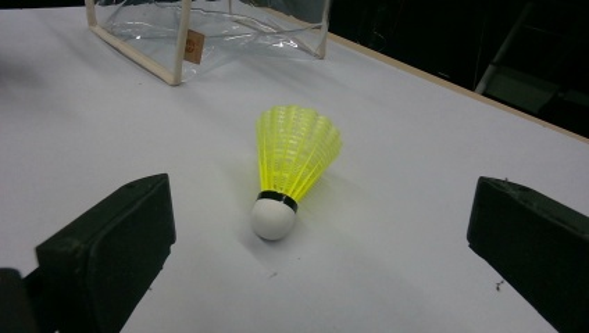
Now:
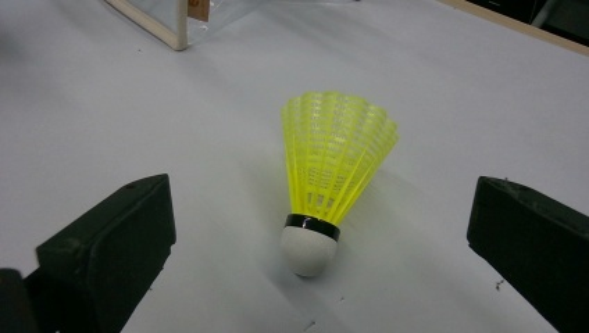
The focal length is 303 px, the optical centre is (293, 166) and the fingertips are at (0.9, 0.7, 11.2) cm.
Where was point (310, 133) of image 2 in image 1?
[276, 134]
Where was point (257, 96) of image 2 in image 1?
[237, 120]
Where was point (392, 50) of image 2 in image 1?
[347, 94]
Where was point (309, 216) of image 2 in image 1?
[275, 192]
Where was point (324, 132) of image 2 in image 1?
[286, 132]
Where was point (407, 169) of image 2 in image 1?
[354, 175]
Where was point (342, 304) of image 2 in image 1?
[299, 262]
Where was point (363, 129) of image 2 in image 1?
[314, 132]
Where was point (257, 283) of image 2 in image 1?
[232, 246]
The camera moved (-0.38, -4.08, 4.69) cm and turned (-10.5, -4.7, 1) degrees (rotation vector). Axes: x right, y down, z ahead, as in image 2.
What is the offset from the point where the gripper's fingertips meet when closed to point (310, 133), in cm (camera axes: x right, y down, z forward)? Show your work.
In image 1: (276, 134)
Lens distortion: small
Without the rotation = (276, 134) rotated by (10.5, 4.7, -1) degrees = (300, 76)
Shift in y = 76 − 133 = -57 px
Pixels from centre = 76 − 166 = -90 px
Depth = (focal length × move down − pixels from centre × move ahead) ÷ shift = (303 × (-4.08) − (-90) × 4.69) ÷ (-57) = (-1236.24 − (-422.1)) ÷ (-57) = -814.14 ÷ (-57) = 14.3 cm
Right of the camera = (x − centre x) × depth ÷ focal length = (310 − 293) × 14.3 ÷ 303 = 0.8 cm
Down from the camera = (y − centre y) × depth ÷ focal length = (133 − 166) × 14.3 ÷ 303 = -1.6 cm
From the fingertips = (right, down, depth) − fingertips = (0.8, -1.6, 14.3) − (0.9, 0.7, 11.2) = (-0.1, -2.3, 3.1) cm
Between the fingers? no
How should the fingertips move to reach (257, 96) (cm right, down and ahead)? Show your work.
In image 1: (237, 120)
Lens distortion: small
Without the rotation = (237, 120) rotated by (10.5, 4.7, -1) degrees = (259, 63)
Shift in y = 63 − 96 = -33 px
Pixels from centre = 63 − 166 = -103 px
Depth = (focal length × move down − pixels from centre × move ahead) ÷ shift = (303 × (-4.08) − (-103) × 4.69) ÷ (-33) = (-1236.24 − (-483.07)) ÷ (-33) = -753.17 ÷ (-33) = 22.8 cm
Right of the camera = (x − centre x) × depth ÷ focal length = (257 − 293) × 22.8 ÷ 303 = -2.7 cm
Down from the camera = (y − centre y) × depth ÷ focal length = (96 − 166) × 22.8 ÷ 303 = -5.3 cm
From the fingertips = (right, down, depth) − fingertips = (-2.7, -5.3, 22.8) − (0.9, 0.7, 11.2) = (-3.6, -6.0, 11.6) cm
Between the fingers? no
